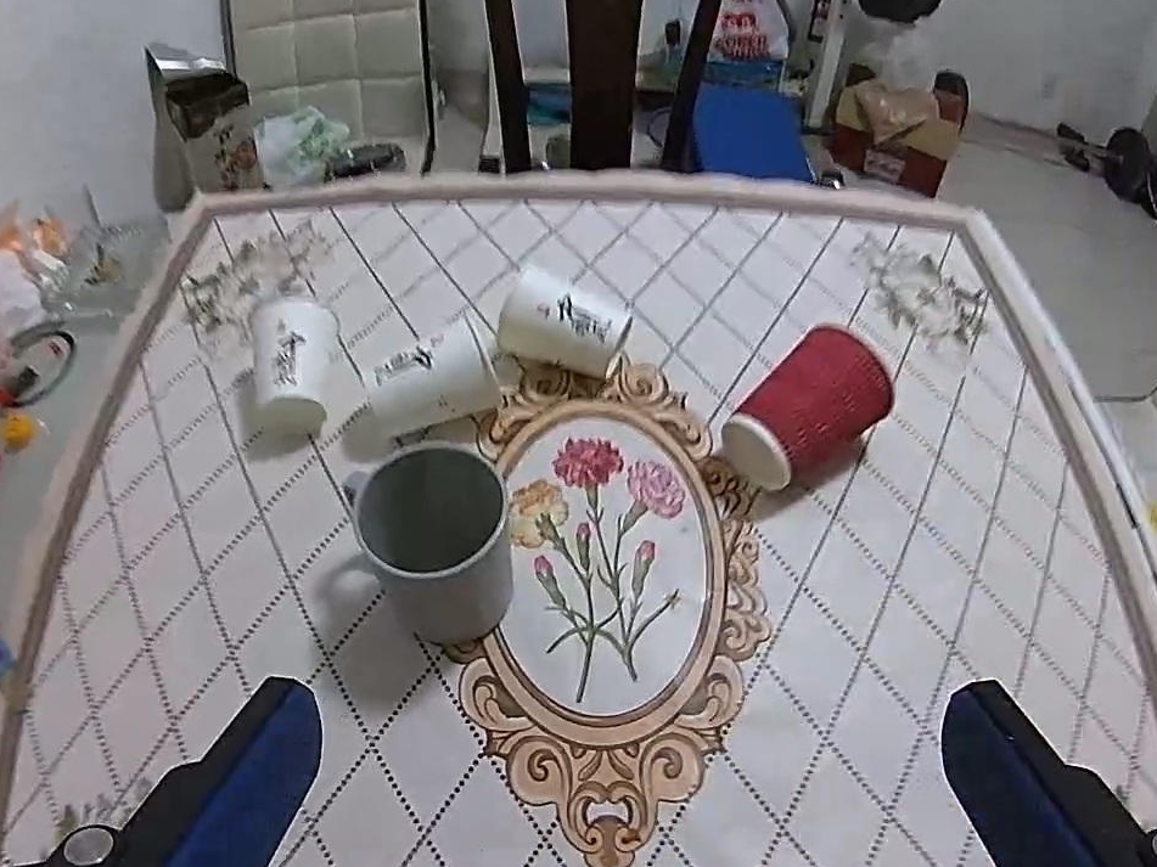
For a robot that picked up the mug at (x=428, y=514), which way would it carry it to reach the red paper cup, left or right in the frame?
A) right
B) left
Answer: A) right
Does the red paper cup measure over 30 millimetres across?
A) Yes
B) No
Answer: A) Yes
